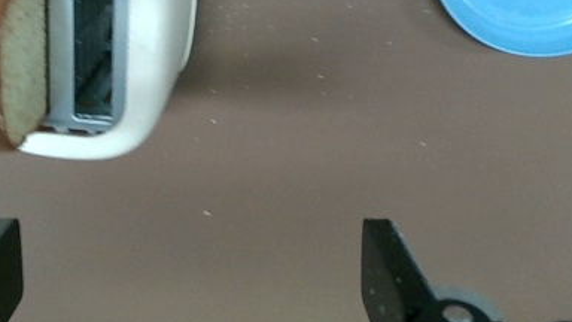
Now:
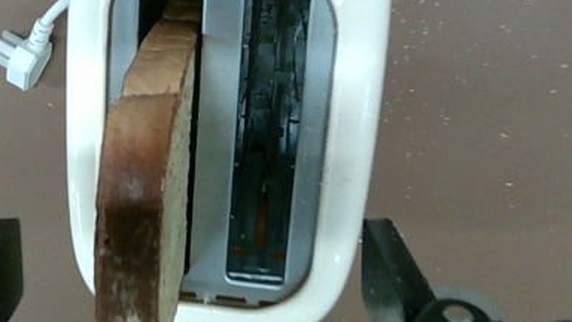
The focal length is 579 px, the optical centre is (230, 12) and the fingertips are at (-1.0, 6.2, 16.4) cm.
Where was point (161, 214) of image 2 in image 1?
[0, 49]
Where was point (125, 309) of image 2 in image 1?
out of view
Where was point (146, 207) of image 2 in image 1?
out of view
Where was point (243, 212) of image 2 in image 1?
[91, 79]
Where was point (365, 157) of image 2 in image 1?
[160, 34]
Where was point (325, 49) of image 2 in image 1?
out of view
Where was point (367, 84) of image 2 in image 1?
out of view
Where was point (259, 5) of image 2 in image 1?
out of view
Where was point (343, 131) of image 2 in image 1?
[139, 16]
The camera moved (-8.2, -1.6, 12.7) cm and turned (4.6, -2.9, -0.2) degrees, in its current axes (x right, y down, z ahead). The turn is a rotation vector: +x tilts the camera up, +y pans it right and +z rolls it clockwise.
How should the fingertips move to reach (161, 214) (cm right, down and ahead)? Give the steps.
Same point in image 1: (0, 49)
Lens distortion: small
With the camera's turn undone = (0, 49) rotated by (-4.6, 2.9, 0.2) degrees = (31, 94)
Disparity in x = 31 - 161 = -130 px
Pixels from centre = 31 - 230 = -199 px
Depth = (focal length * move right - pixels from centre * move ahead) / disparity = (579 * (-8.2) - (-199) * 12.7) / (-130) = (-4747.8 - (-2527.3)) / (-130) = -2220.5 / (-130) = 17.1 cm
Right of the camera = (x - centre x) * depth / focal length = (161 - 230) * 17.1 / 579 = -2.0 cm
Down from the camera = (y - centre y) * depth / focal length = (214 - 12) * 17.1 / 579 = 6.0 cm
Offset = (right, down, depth) - fingertips = (-2.0, 6.0, 17.1) - (-1.0, 6.2, 16.4) = (-1.0, -0.2, 0.7) cm
Between the fingers? maybe
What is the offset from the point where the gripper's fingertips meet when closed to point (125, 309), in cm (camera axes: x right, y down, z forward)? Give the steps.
Same point in image 1: out of view, so can't triangulate
Depth by eye ≈ 16.5 cm
Right of the camera = (x - centre x) * depth / focal length = (125 - 230) * 16.5 / 579 = -3.0 cm
Down from the camera = (y - centre y) * depth / focal length = (309 - 12) * 16.5 / 579 = 8.5 cm
Offset = (right, down, depth) - fingertips = (-3.0, 8.5, 16.5) - (-1.0, 6.2, 16.4) = (-2.0, 2.3, 0.1) cm
Between the fingers? no
